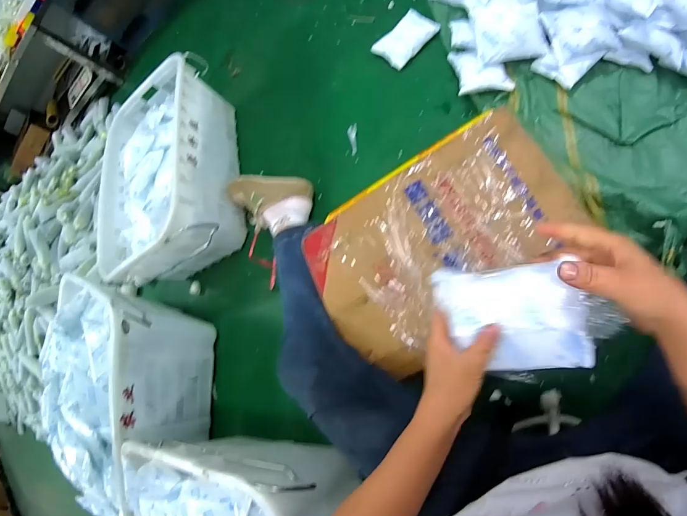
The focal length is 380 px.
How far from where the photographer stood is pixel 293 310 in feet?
2.205

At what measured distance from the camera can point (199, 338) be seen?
98.6 centimetres

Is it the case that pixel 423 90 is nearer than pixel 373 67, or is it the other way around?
pixel 423 90

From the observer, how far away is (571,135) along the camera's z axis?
0.655 meters

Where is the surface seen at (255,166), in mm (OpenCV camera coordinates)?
(-268, -265, 1090)

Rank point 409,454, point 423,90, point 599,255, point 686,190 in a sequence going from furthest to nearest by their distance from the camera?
point 423,90, point 686,190, point 409,454, point 599,255

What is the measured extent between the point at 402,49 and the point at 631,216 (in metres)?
0.676

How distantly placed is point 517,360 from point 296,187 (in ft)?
2.282

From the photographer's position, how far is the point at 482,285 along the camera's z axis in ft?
1.169

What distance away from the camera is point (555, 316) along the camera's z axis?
315 mm

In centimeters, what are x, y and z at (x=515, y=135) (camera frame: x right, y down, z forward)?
(26.6, -18.9, 52.6)

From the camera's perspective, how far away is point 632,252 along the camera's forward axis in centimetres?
24.6

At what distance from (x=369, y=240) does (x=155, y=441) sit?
2.443 ft

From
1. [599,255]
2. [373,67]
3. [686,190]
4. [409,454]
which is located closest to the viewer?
[599,255]

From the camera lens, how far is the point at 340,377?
21.27 inches

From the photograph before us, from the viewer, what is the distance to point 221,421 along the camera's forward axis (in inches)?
39.07

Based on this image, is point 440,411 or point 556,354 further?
point 440,411

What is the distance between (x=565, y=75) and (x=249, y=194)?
0.807 metres

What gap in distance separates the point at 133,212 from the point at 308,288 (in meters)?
0.626

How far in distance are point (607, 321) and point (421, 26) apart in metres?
0.863

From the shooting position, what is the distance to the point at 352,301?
2.016ft

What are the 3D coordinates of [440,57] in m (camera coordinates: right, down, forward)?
(0.228, -0.493, 0.821)
